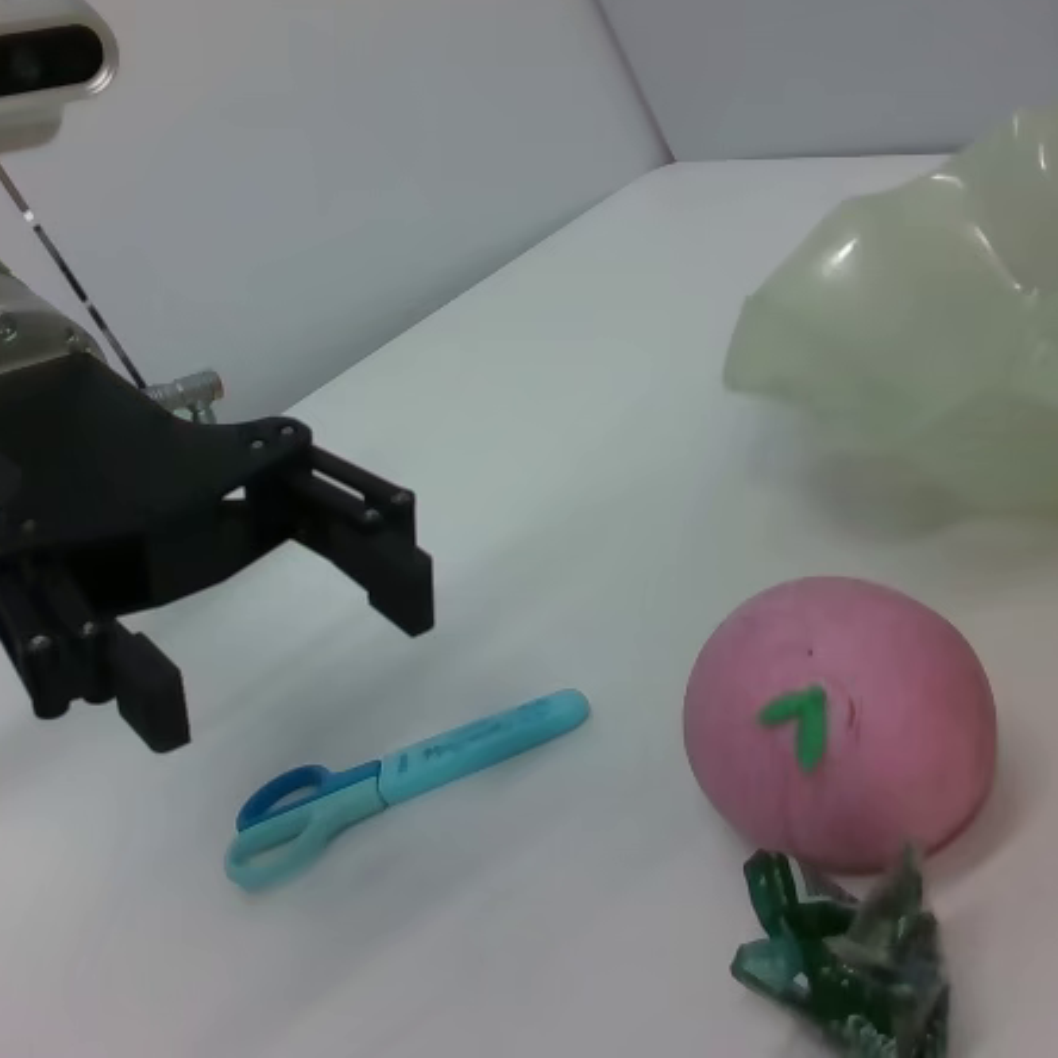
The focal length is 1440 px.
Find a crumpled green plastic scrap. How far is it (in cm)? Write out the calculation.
Position in the image: (847, 954)
Opposite edges: (735, 953), (940, 953)
Span in pixels = 940 - 735 = 205 px
Actual span ≈ 4.1 cm
Depth = focal length × actual span / span in pixels = 1440 × 4.1 / 205 = 28.8 cm
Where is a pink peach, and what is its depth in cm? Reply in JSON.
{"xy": [839, 723], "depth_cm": 31.1}
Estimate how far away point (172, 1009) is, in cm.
41.2
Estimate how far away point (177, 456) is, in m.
0.356
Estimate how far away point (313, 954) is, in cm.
40.2
